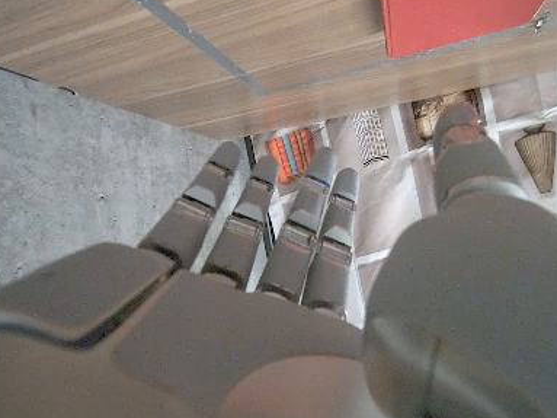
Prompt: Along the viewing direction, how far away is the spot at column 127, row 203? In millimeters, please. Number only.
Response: 550

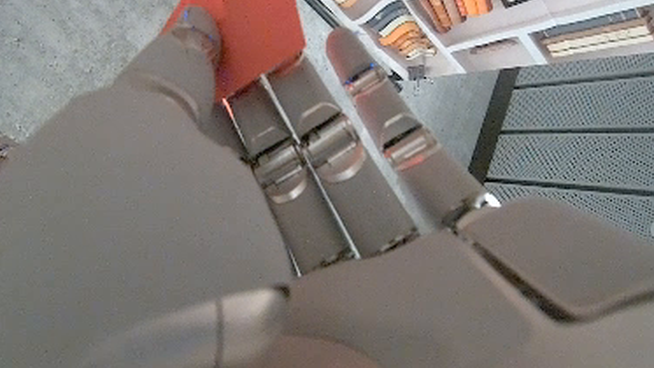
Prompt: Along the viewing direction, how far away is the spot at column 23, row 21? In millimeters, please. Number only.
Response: 625

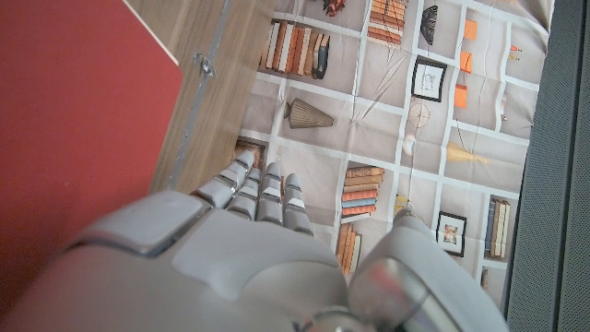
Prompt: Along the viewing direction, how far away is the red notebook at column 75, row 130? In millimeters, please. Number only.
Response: 85

